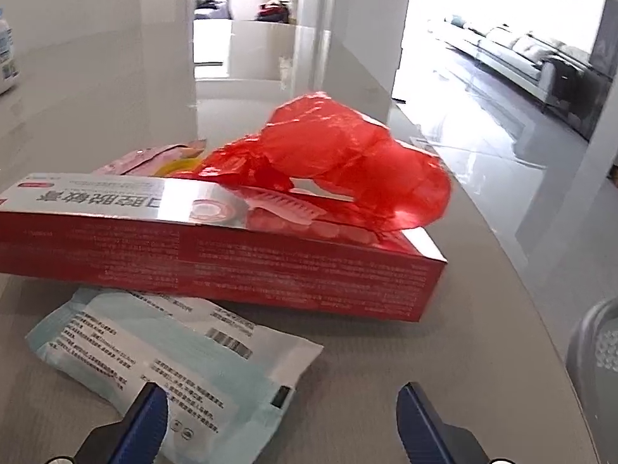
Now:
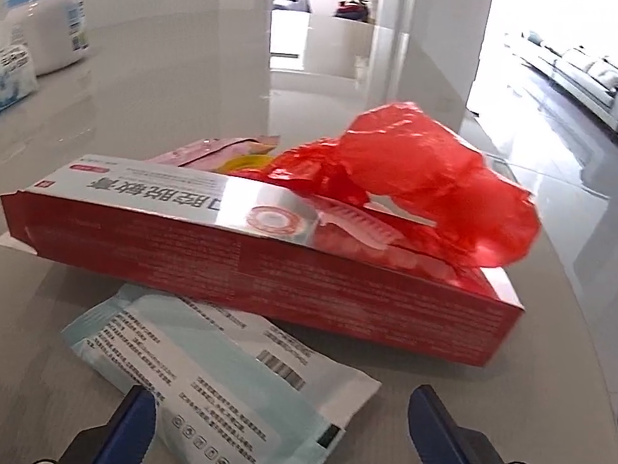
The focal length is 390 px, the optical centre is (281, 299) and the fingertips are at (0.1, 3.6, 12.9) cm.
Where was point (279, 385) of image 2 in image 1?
[229, 357]
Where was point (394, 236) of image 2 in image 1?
[317, 212]
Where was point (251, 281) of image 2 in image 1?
[192, 267]
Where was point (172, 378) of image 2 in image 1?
[131, 363]
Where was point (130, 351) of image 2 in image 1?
[90, 345]
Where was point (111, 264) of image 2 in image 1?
[65, 269]
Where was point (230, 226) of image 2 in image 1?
[168, 219]
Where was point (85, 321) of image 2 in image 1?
[46, 326]
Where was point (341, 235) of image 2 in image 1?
[269, 216]
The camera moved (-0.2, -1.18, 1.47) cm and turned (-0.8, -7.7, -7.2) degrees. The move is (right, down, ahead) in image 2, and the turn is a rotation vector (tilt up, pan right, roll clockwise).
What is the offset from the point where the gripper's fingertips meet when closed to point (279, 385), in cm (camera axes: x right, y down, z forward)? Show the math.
Match in image 1: (229, 357)
Lens distortion: small
With the camera's turn undone = (229, 357) rotated by (0.8, 7.7, 7.2) degrees = (275, 347)
Shift in y = 347 − 385 = -38 px
Pixels from centre = 347 − 299 = 48 px
Depth = (focal length × move down − pixels from centre × move ahead) / shift = (390 × (-1.18) − 48 × 1.47) / (-38) = (-460.2 − 70.56) / (-38) = -530.76 / (-38) = 14.0 cm
Right of the camera = (x − centre x) × depth / focal length = (279 − 281) × 14.0 / 390 = -0.1 cm
Down from the camera = (y − centre y) × depth / focal length = (385 − 299) × 14.0 / 390 = 3.1 cm
Offset = (right, down, depth) − fingertips = (-0.1, 3.1, 14.0) − (0.1, 3.6, 12.9) = (-0.2, -0.5, 1.1) cm
Between the fingers? maybe
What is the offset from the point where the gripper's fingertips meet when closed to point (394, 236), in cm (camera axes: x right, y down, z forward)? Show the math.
Match in image 1: (317, 212)
Lens distortion: small
With the camera's turn undone = (317, 212) rotated by (0.8, 7.7, 7.2) degrees = (382, 213)
Shift in y = 213 − 236 = -23 px
Pixels from centre = 213 − 299 = -86 px
Depth = (focal length × move down − pixels from centre × move ahead) / shift = (390 × (-1.18) − (-86) × 1.47) / (-23) = (-460.2 − (-126.42)) / (-23) = -333.78 / (-23) = 14.5 cm
Right of the camera = (x − centre x) × depth / focal length = (394 − 281) × 14.5 / 390 = 4.2 cm
Down from the camera = (y − centre y) × depth / focal length = (236 − 299) × 14.5 / 390 = -2.3 cm
Offset = (right, down, depth) − fingertips = (4.2, -2.3, 14.5) − (0.1, 3.6, 12.9) = (4.1, -5.9, 1.6) cm
Between the fingers? no
